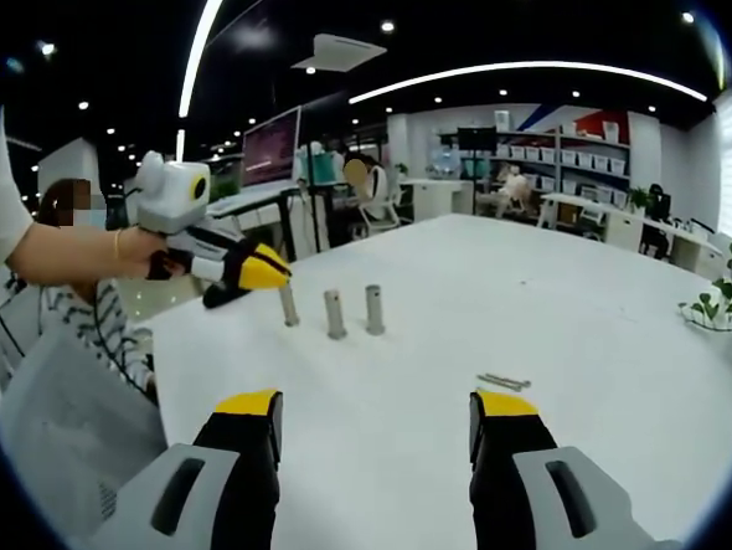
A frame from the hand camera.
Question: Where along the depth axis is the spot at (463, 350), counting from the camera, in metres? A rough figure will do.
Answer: approximately 0.3 meters

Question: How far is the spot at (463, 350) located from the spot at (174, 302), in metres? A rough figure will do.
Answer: approximately 2.8 meters

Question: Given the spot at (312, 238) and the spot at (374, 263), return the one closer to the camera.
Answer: the spot at (374, 263)

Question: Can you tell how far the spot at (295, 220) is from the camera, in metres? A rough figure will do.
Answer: approximately 2.1 meters

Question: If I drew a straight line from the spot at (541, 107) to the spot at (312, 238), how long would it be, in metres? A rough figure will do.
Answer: approximately 5.3 meters

